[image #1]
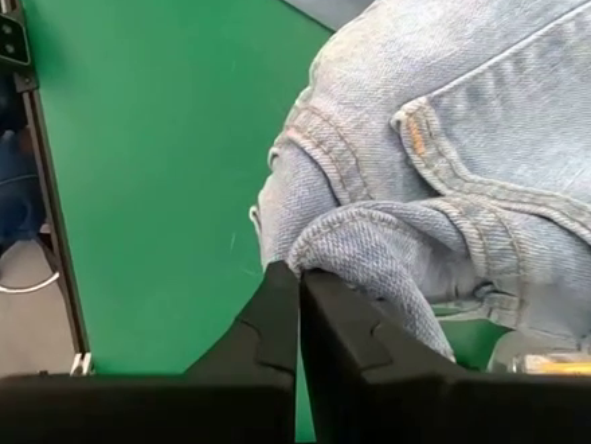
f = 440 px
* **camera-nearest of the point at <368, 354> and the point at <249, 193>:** The point at <368, 354>.
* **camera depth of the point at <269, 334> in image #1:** 68 mm.
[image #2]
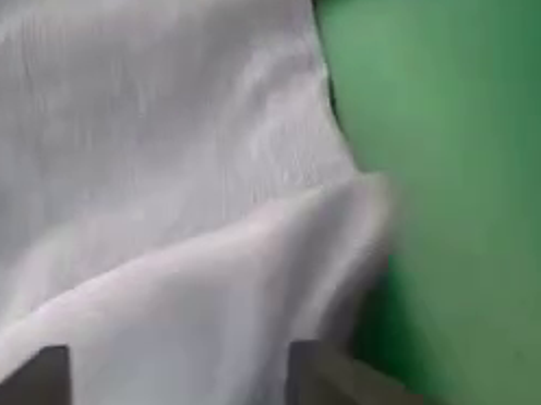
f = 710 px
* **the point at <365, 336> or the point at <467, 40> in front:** The point at <365, 336>.
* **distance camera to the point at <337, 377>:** 91 mm.
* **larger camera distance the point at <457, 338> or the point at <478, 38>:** The point at <478, 38>.
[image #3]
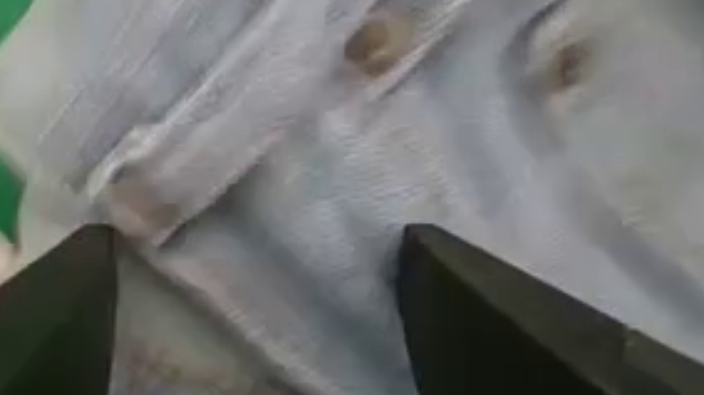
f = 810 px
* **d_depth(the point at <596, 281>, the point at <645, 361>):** 75 mm.
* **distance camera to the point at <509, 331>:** 85 mm.
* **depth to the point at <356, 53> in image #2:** 370 mm.
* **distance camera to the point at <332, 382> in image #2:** 90 mm.
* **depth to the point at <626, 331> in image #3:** 80 mm.
